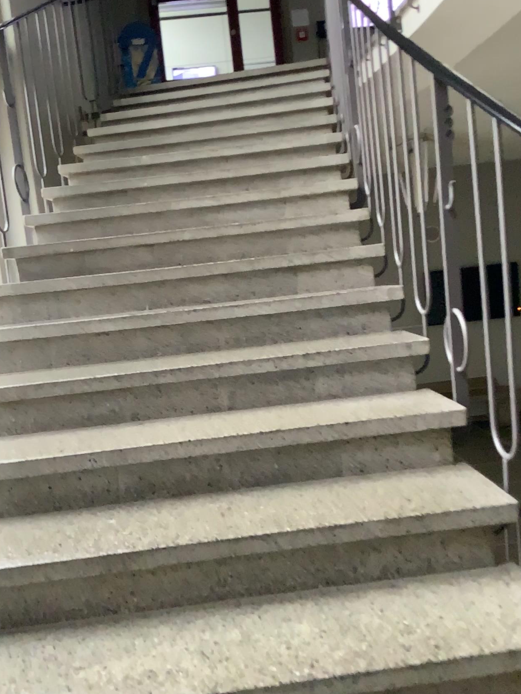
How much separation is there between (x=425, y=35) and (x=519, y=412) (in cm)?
321

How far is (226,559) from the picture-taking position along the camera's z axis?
1467mm

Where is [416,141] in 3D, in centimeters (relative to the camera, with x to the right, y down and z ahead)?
(49, -64, 207)

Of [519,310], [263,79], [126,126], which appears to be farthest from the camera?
[263,79]

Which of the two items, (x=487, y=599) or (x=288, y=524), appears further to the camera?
(x=288, y=524)

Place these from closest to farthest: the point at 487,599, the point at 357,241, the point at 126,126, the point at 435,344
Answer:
the point at 487,599 → the point at 435,344 → the point at 357,241 → the point at 126,126

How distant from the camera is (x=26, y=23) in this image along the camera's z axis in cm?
345

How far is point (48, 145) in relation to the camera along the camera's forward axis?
3.60 meters

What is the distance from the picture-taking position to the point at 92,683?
48.1 inches

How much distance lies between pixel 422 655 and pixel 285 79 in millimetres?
4408

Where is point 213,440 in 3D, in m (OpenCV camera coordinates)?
(-0.12, 0.25, 1.76)

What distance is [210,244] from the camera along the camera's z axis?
288 cm

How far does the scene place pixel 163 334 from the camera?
2361mm

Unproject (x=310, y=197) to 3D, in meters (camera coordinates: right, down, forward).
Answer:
(0.24, -0.70, 3.12)

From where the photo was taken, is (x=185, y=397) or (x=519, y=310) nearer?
(x=519, y=310)

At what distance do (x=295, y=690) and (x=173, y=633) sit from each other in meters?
0.31

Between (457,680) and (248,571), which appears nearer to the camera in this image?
(457,680)

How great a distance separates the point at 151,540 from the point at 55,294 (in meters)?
1.46

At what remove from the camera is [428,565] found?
152cm

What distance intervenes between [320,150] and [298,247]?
41.8 inches

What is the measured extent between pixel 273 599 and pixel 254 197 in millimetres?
2185

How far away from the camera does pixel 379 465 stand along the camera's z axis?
69.6 inches

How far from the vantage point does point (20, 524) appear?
1.68 meters
